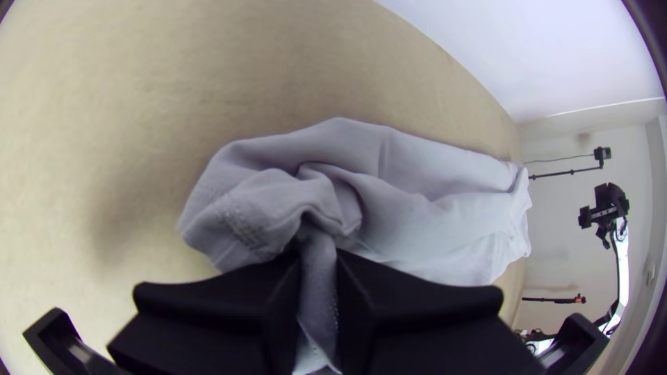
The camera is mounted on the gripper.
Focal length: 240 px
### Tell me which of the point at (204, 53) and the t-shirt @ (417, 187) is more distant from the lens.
the t-shirt @ (417, 187)

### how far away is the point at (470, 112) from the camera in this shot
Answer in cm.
about 28.1cm

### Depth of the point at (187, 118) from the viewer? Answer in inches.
about 3.7in

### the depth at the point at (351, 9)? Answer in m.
about 0.161m

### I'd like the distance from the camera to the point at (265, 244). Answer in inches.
about 3.2in

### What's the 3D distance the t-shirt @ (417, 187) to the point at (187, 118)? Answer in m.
about 0.154m

